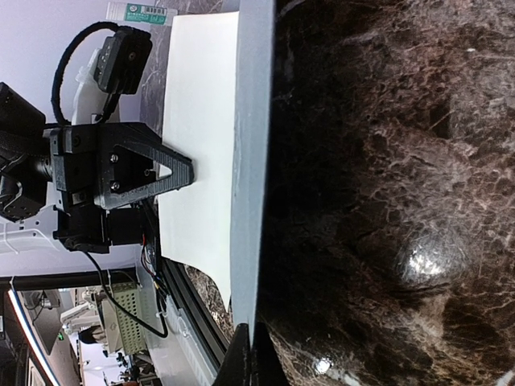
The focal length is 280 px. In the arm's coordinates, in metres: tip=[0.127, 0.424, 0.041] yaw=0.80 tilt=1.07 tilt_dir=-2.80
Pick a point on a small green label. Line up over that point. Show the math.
Small green label: pixel (137, 12)
Going straight down, the gripper lands at: (316, 310)
Gap right in the image ≈ -0.223 m
Gap up in the image ≈ 0.260 m
Image right, in the arm's axes = (cos(yaw), sin(yaw)) = (cos(0.80), sin(0.80)) = (0.697, 0.717)
Image up, in the arm's axes = (-sin(yaw), cos(yaw)) = (-0.717, 0.697)
Move = gap right × image right + gap up × image up = -0.223 × (0.697, 0.717) + 0.260 × (-0.717, 0.697) = (-0.342, 0.021) m
Target = tip + move = (0.127, 0.424) + (-0.342, 0.021) = (-0.215, 0.445) m
Distance to move = √((-0.342)² + 0.021²) = 0.343 m
Lined up to begin with (within 0.02 m)? 0.343 ≥ 0.02, so no
